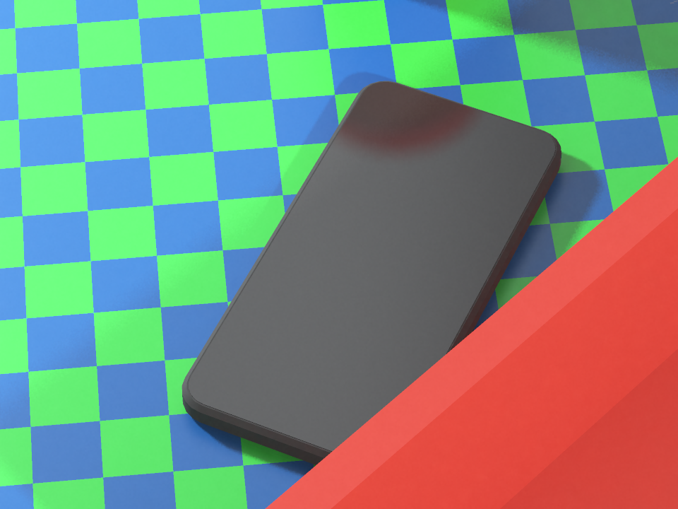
Q: Depth to the phone at (371, 269), please. I need it in inches.
A: 34.3
Q: Which of these is closer to the viewer: the spot at pixel (367, 486) or the spot at pixel (150, 222)?
A: spot at pixel (367, 486)
Q: Give an estimate of the distance between the phone at (371, 269) and the spot at pixel (150, 222). I need it in inches.
A: 2.9
Q: Looking at this photo, what's the depth of the spot at pixel (347, 411)? I need it in inches.
A: 33.0
Q: Depth to the spot at pixel (330, 145), please. I need it in inches.
A: 35.5
Q: From this vantage point, how far off is the spot at pixel (416, 416)? I need it in inches.
A: 29.6
Q: What's the as-the-crow-flies distance from the spot at pixel (394, 245) to the spot at pixel (640, 55)? I need it in inches.
A: 4.7
